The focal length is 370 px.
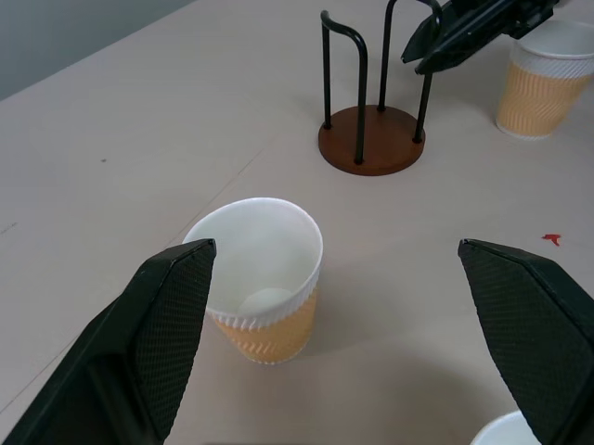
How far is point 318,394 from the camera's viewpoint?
22.1 centimetres

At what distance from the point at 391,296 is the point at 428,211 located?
0.088 meters

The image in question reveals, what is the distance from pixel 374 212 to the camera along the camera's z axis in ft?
1.018

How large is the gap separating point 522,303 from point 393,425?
0.539 feet

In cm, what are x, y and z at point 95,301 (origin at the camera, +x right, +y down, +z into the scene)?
(-15.7, 6.0, 28.1)

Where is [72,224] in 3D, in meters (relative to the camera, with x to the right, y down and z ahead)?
(-0.209, 0.000, 0.335)

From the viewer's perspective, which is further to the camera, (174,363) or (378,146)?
(378,146)

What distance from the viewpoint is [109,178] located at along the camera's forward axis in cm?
37.2

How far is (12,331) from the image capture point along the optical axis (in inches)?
10.70

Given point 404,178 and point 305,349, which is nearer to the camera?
point 305,349

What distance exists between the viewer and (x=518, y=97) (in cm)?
32.3

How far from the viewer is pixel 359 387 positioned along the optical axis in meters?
0.221

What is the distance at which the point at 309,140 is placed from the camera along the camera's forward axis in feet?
1.246

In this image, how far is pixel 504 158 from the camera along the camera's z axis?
0.337m

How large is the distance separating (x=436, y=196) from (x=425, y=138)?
79 millimetres

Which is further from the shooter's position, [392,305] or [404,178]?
[404,178]

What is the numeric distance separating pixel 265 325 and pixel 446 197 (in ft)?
0.684

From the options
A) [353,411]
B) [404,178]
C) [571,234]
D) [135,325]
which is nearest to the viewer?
[135,325]

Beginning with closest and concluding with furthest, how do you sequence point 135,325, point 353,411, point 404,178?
1. point 135,325
2. point 353,411
3. point 404,178

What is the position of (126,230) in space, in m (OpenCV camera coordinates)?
(-0.153, 0.005, 0.324)

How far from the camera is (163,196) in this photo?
0.348 metres

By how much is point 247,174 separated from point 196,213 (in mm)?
63

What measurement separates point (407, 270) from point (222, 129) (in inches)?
10.13
